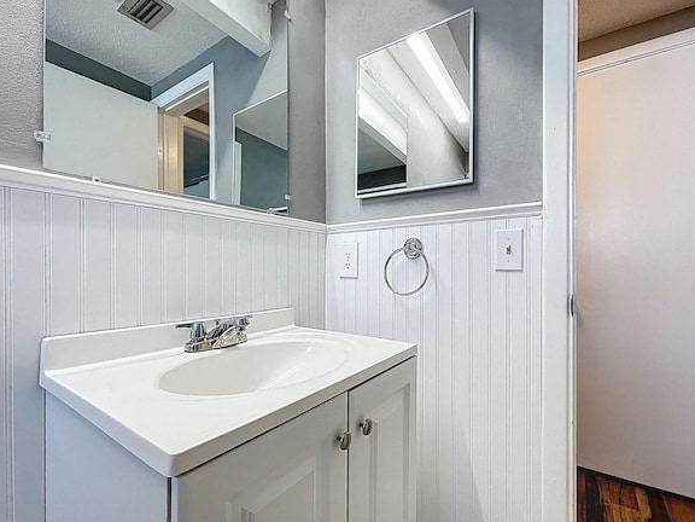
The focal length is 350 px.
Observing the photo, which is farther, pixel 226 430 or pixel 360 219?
pixel 360 219

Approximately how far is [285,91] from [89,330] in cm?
94

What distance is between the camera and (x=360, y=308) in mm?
1261

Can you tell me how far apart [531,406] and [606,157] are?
1368 millimetres

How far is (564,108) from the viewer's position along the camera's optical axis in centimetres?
90

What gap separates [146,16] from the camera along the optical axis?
0.92 metres

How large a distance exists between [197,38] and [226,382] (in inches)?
35.9

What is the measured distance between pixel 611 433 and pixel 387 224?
1532 mm

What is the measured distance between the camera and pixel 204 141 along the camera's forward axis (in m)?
1.01

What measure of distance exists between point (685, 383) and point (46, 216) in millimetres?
2246

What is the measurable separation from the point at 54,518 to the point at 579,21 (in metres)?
2.43

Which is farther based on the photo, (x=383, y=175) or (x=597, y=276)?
(x=597, y=276)

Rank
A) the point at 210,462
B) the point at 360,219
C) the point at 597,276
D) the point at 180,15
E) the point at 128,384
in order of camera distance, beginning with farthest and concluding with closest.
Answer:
the point at 597,276 → the point at 360,219 → the point at 180,15 → the point at 128,384 → the point at 210,462

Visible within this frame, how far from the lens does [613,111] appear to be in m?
1.65

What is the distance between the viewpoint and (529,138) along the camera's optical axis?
96cm

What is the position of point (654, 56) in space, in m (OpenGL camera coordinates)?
(1.38, 0.92, -1.56)

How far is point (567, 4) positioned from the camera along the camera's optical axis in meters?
0.91

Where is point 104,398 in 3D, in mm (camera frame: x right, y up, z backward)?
(-361, -205, -540)

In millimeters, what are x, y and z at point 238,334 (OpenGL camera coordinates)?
(-278, -189, -921)

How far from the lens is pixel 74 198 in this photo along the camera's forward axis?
2.43ft

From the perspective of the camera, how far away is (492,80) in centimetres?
101

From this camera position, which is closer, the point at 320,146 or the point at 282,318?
the point at 282,318

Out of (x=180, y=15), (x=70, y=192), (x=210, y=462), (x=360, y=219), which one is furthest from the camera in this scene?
(x=360, y=219)
